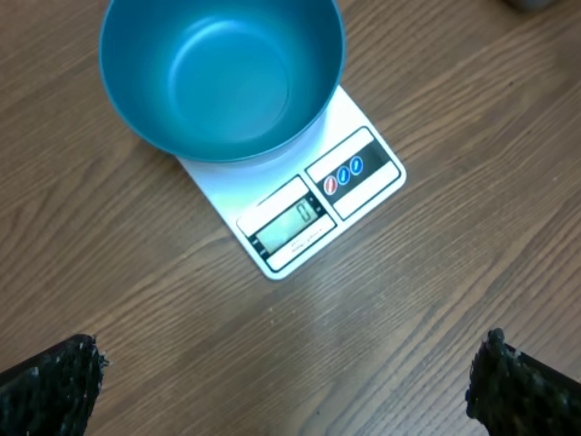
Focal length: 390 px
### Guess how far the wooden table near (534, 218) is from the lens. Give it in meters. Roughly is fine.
About 0.36 m.

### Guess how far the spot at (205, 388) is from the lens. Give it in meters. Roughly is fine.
About 0.33 m.

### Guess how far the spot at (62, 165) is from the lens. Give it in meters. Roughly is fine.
About 0.36 m.

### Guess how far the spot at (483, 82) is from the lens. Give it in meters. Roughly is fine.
About 0.38 m.

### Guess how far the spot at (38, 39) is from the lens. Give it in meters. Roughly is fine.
About 0.38 m.

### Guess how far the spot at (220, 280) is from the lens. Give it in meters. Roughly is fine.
About 0.35 m.

